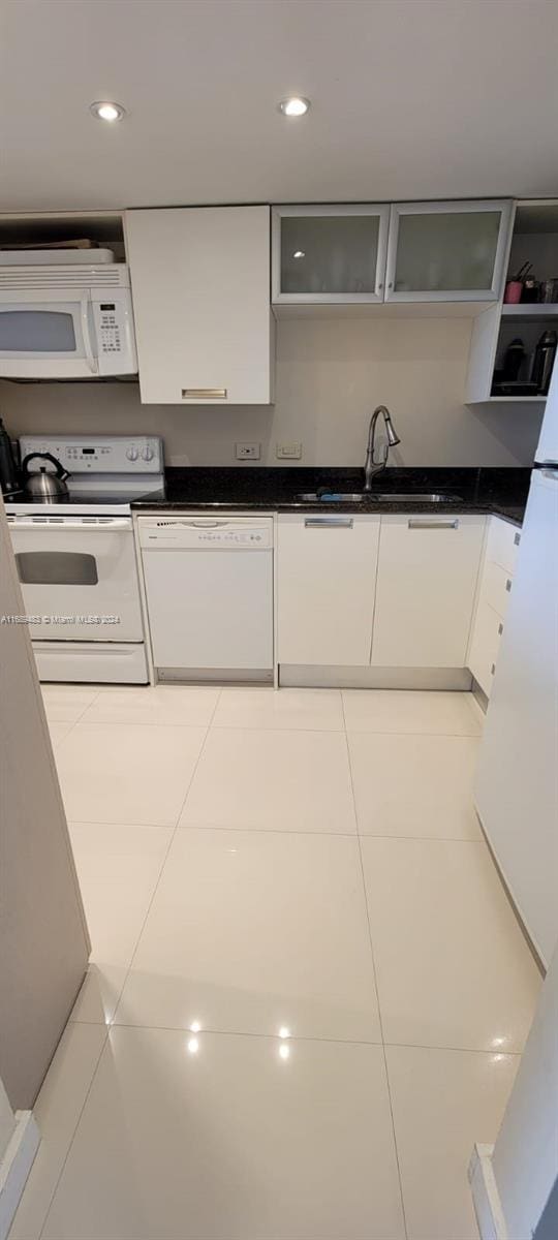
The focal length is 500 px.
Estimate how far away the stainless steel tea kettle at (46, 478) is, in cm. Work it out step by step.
Edge pixels: (46, 451), (45, 503)
Actual span ≈ 23.5 cm
Span in the image = √((46 - 45)² + (503 - 451)²) = 52 px
Depth = focal length × actual span / span in the image = 500 × 23.5 / 52 = 226.0 cm
